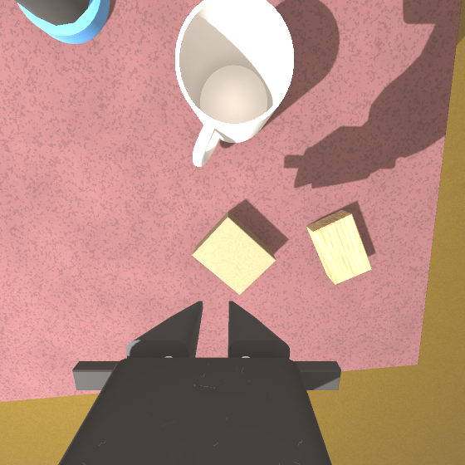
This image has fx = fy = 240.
Query: How far does the arm still need to advance before the fingertips are even with the spot at pixel x=129, y=302? Roughly is fine. Don't use digits.
Result: sixteen centimetres
Query: Give the two-axis move, ignoring depth, that centers the gripper on the mug. Roughly is fine. Don't use digits.
Result: one centimetre right, twenty centimetres up
Query: how far from the block seen at x=340, y=247 are the gripper tips right now
Roughly is fine. Don't use digits.
Result: twenty centimetres
